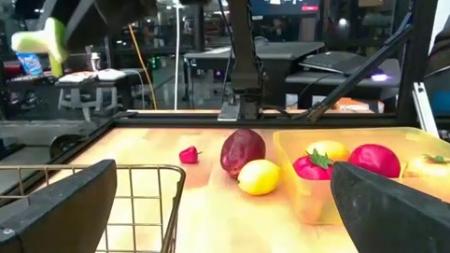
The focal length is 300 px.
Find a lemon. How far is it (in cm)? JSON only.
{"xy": [260, 172], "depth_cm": 45.0}
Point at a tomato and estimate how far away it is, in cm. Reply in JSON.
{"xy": [374, 158], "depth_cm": 41.7}
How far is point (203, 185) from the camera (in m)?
0.50
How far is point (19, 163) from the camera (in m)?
2.42
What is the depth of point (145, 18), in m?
0.25
